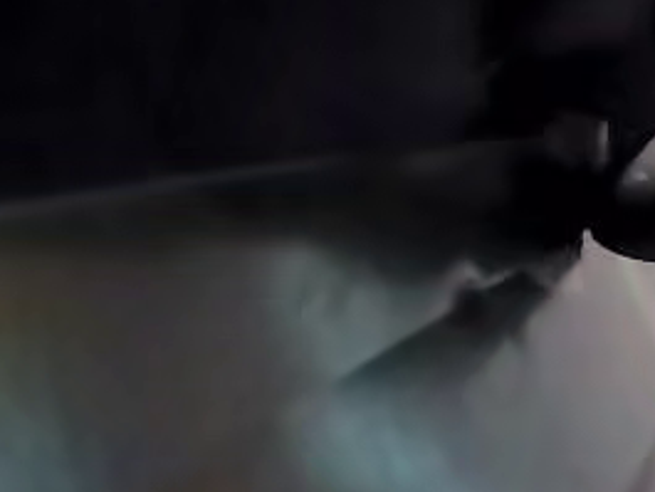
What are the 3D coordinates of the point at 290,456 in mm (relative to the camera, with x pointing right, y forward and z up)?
(-4, 70, -20)

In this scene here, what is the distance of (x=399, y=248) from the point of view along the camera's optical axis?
2.79 inches

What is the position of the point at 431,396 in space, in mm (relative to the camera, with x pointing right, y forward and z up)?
(13, 90, -19)

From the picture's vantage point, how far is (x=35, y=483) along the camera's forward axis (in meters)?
0.069

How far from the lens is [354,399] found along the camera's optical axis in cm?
7.3

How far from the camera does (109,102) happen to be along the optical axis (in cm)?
5.0

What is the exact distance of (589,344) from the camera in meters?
0.109

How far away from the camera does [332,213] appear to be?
6.5cm

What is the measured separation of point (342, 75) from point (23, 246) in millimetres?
28

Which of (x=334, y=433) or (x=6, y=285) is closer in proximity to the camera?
(x=6, y=285)

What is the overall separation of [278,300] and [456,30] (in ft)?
0.116

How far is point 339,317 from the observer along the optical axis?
71 mm

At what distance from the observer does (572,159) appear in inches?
3.50

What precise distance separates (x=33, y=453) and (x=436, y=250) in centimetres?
4.3

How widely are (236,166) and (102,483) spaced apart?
28 millimetres

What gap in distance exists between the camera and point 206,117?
0.055 metres

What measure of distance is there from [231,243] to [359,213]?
0.55 inches

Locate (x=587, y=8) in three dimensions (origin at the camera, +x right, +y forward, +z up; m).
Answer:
(0.028, 0.082, 0.026)

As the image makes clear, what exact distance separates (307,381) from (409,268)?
0.015 meters
